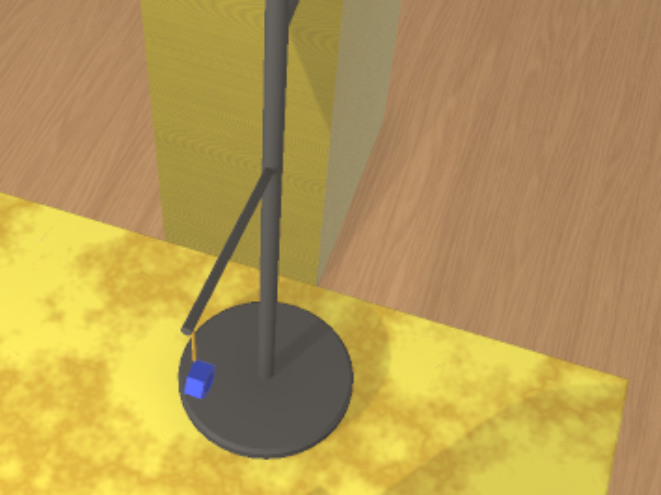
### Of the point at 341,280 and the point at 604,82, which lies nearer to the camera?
The point at 341,280

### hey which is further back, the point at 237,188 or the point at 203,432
The point at 237,188

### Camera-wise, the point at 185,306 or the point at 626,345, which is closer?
The point at 185,306

